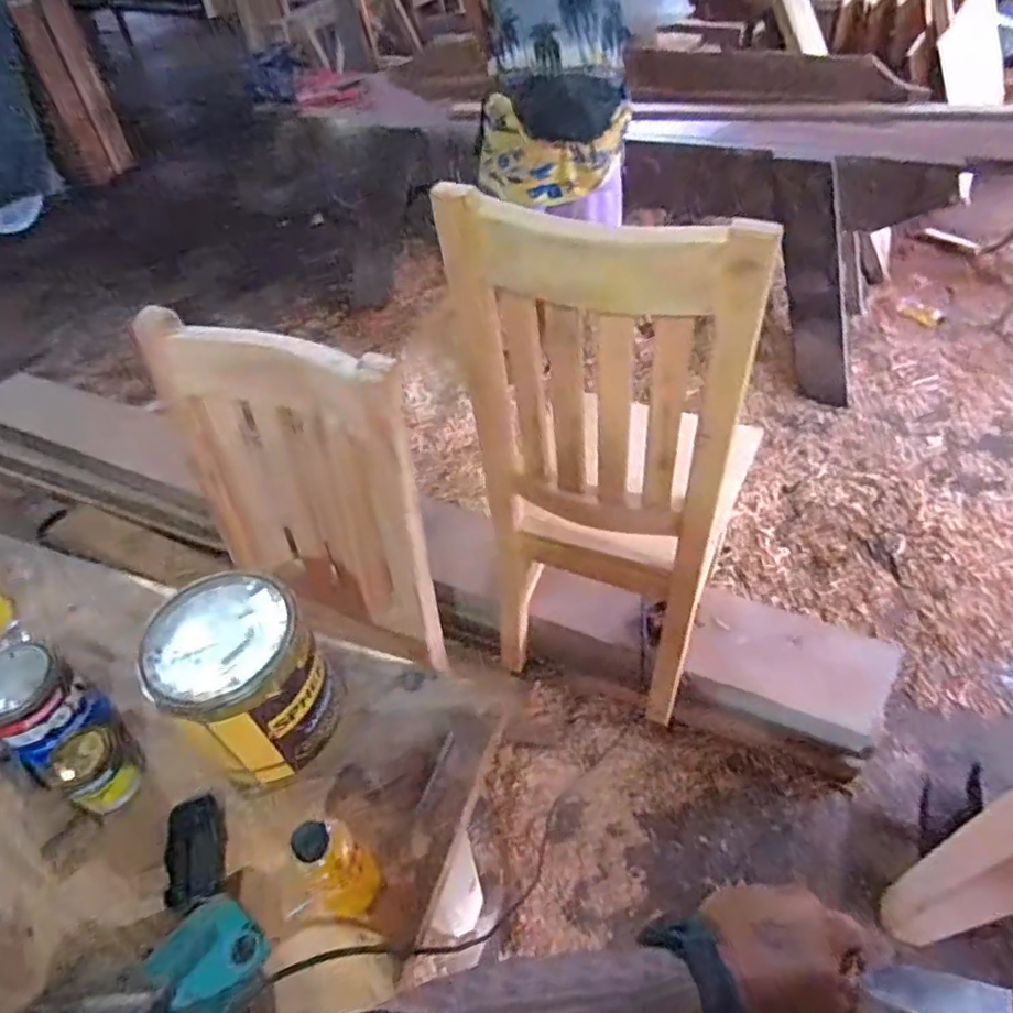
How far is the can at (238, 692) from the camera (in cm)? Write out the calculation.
Opposite edges: (166, 600), (318, 756)
Real size ≈ 23.7 cm
Size in pixels = √((318 − 166)² + (756 − 600)²) = 218 px
Focal length ≈ 670 px
Depth = focal length × real size ÷ size in pixels = 670 × 23.7 ÷ 218 = 72.8 cm
